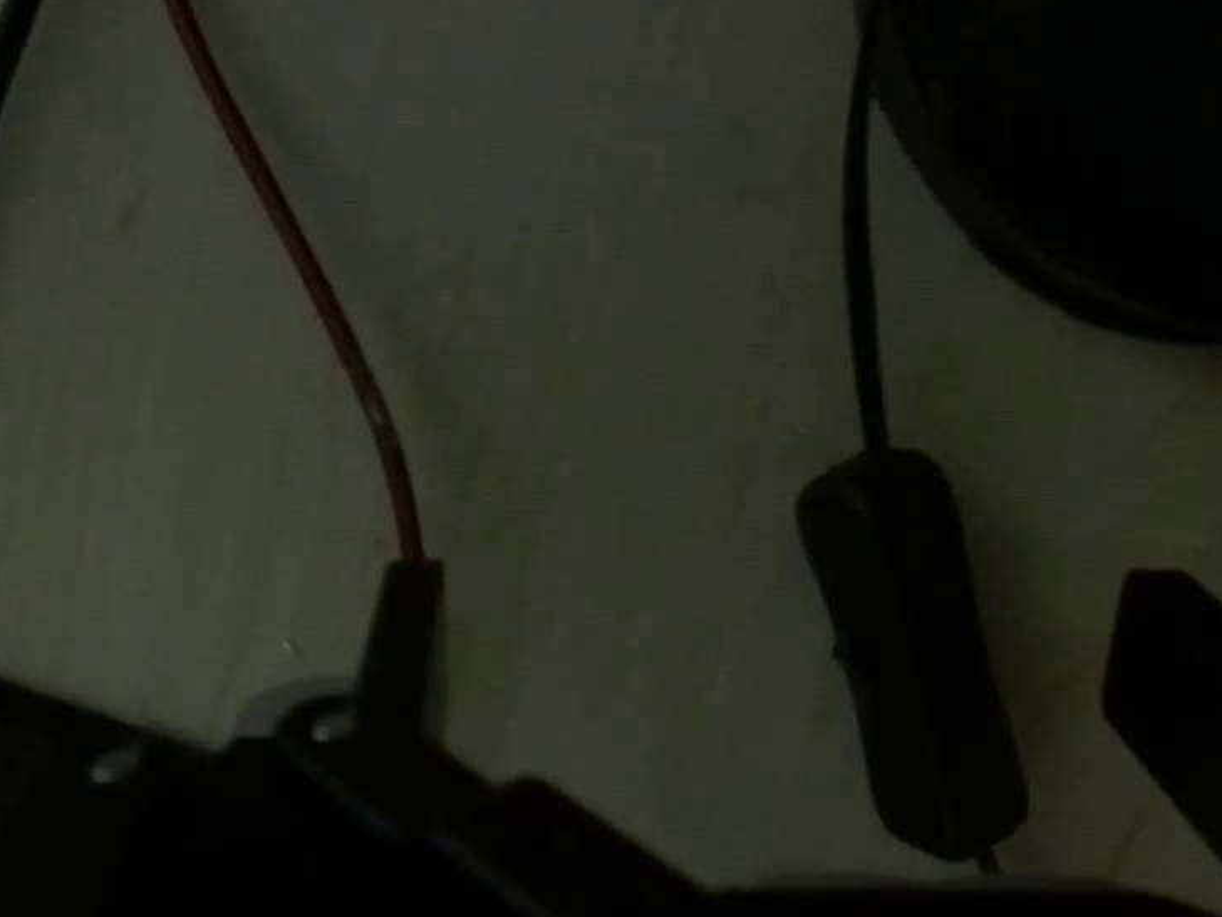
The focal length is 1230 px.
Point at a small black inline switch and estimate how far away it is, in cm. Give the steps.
Position in the image: (911, 657)
Opposite edges: (860, 454), (970, 856)
Span in pixels = √((970 - 860)² + (856 - 454)²) = 417 px
True span ≈ 5.8 cm
Distance = focal length · true span / span in pixels = 1230 · 5.8 / 417 = 17.1 cm
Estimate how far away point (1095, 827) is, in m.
0.192
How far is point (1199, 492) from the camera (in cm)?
18.3
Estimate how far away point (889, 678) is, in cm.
17.0
